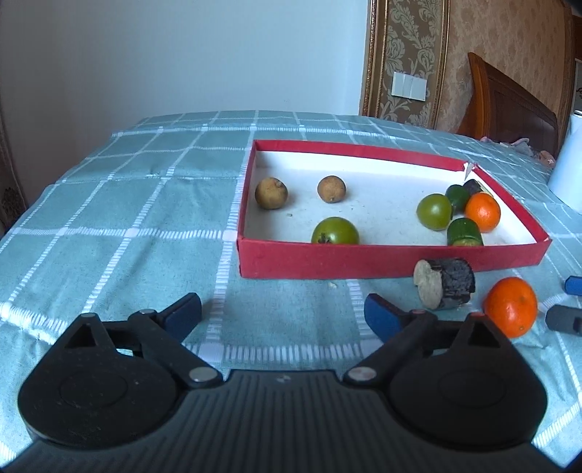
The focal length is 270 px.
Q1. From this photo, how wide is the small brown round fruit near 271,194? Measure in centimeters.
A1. 2.9 centimeters

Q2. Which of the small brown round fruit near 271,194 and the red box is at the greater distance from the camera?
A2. the red box

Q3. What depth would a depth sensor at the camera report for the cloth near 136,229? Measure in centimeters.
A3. 21.6 centimeters

